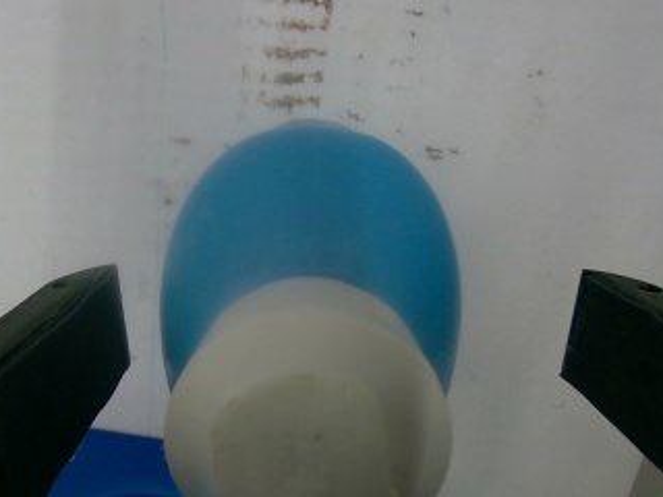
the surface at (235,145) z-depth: 22.3 centimeters
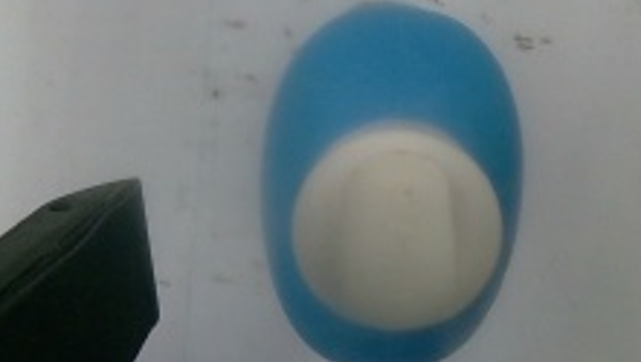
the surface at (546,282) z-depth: 29.4 centimeters
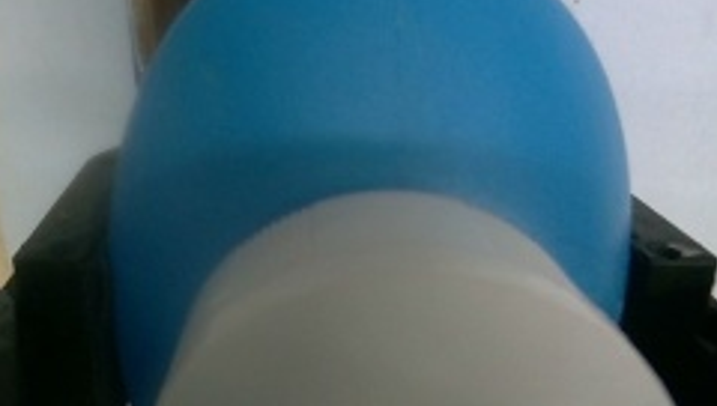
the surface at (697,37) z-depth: 34.4 centimeters
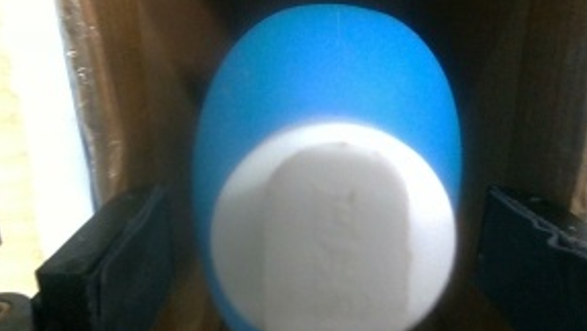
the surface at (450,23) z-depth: 16.3 centimeters
